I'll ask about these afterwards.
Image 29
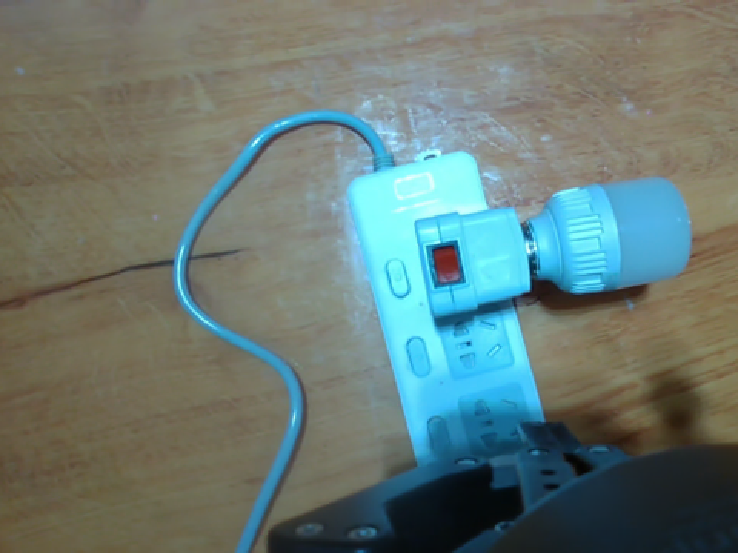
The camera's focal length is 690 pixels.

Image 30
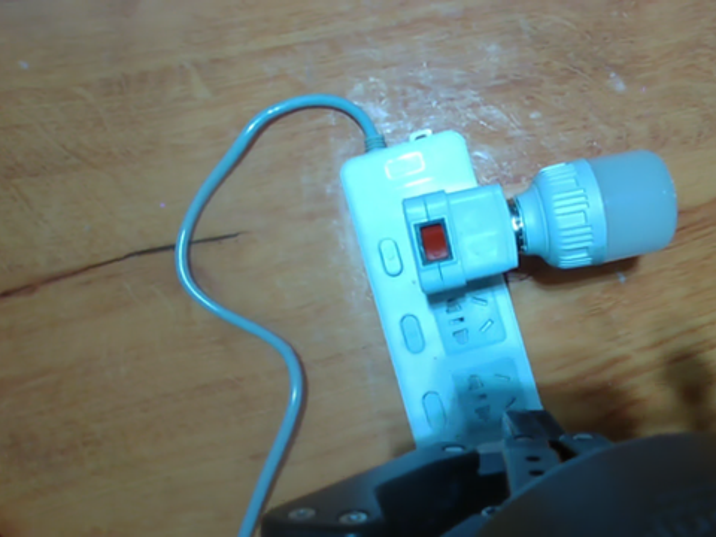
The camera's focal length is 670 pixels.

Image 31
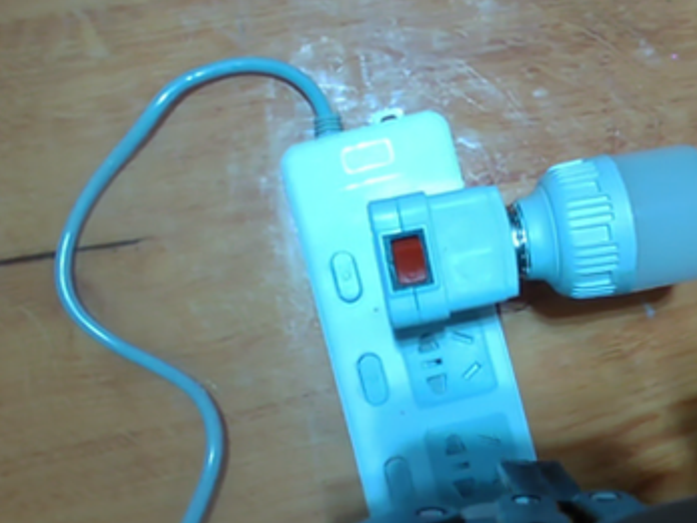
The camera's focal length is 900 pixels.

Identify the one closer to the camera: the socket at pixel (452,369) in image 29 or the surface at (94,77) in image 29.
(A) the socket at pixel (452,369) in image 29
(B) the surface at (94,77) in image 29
A
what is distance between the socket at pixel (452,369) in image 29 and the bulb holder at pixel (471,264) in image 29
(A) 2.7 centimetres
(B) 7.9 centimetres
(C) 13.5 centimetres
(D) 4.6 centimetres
B
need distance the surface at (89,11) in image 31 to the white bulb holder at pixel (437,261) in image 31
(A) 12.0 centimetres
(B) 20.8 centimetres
B
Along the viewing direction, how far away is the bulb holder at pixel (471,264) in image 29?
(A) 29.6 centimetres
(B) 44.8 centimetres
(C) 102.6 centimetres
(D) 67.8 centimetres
A
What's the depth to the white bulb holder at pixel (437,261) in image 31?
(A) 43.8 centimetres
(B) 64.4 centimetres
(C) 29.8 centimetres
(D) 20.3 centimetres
C
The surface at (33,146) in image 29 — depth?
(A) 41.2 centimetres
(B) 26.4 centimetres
A
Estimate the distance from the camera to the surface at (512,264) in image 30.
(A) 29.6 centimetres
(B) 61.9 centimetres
A
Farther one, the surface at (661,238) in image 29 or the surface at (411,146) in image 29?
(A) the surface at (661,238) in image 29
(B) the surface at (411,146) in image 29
B
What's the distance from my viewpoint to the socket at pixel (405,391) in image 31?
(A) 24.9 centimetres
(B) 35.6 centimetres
B
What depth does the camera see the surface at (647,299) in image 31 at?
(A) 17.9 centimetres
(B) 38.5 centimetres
B
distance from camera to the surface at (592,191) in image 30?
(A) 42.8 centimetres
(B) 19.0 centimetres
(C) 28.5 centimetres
C
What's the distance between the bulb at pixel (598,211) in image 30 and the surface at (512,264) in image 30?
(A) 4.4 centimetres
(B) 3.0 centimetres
A
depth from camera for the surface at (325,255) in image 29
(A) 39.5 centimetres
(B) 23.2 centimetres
A
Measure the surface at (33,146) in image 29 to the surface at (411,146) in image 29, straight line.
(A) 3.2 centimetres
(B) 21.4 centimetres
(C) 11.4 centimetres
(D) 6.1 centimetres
B
